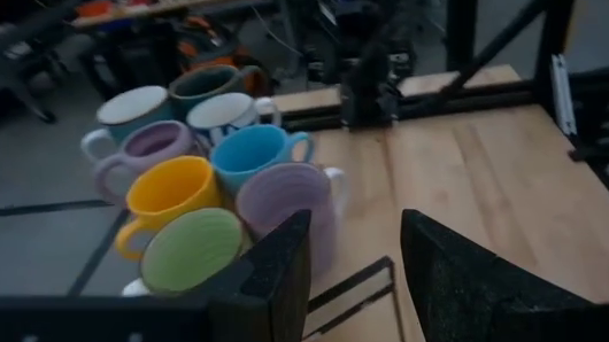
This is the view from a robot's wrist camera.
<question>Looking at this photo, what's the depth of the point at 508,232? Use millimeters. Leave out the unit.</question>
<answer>537</answer>
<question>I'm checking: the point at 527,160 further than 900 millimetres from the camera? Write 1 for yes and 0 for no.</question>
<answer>0</answer>
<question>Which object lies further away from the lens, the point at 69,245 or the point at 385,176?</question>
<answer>point at 69,245</answer>
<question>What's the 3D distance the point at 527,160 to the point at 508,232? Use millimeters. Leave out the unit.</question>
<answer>179</answer>
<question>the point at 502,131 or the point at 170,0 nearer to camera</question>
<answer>point at 502,131</answer>
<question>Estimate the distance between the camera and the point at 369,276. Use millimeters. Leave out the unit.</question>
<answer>332</answer>
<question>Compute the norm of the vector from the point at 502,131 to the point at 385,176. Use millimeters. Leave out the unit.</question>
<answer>261</answer>
